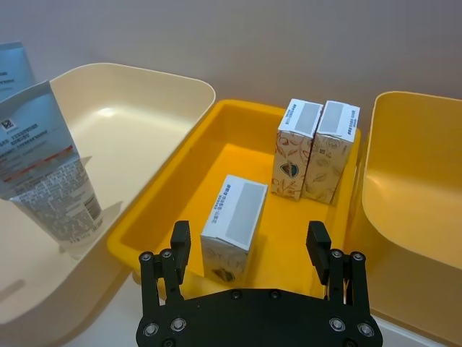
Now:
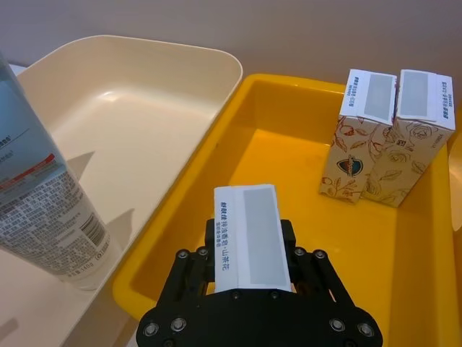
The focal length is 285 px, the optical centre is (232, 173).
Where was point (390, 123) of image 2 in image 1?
[312, 137]
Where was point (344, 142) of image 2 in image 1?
[283, 150]
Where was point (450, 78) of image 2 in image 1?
[358, 108]
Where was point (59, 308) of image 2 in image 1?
[58, 273]
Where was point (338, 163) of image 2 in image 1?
[281, 167]
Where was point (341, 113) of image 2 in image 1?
[279, 128]
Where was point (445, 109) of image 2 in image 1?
[350, 128]
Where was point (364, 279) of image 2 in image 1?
[298, 255]
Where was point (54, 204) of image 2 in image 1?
[68, 182]
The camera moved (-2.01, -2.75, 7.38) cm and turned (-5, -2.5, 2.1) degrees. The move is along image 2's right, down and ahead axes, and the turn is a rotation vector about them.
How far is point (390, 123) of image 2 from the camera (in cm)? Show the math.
In image 1: (312, 137)
Lens distortion: small
Corrected for the turn = (312, 137) rotated by (5, 2.5, -2.1) degrees = (325, 107)
Parallax in x = 325 - 390 = -65 px
Pixels from centre = 325 - 232 = 93 px
Depth = (focal length · move right - pixels from centre · move ahead) / parallax = (285 · (-2.01) - 93 · 7.38) / (-65) = (-572.85 - 686.34) / (-65) = -1259.19 / (-65) = 19.4 cm
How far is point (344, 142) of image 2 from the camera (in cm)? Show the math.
In image 1: (283, 150)
Lens distortion: small
Corrected for the turn = (283, 150) rotated by (5, 2.5, -2.1) degrees = (295, 122)
Parallax in x = 295 - 344 = -49 px
Pixels from centre = 295 - 232 = 63 px
Depth = (focal length · move right - pixels from centre · move ahead) / parallax = (285 · (-2.01) - 63 · 7.38) / (-49) = (-572.85 - 464.94) / (-49) = -1037.79 / (-49) = 21.2 cm
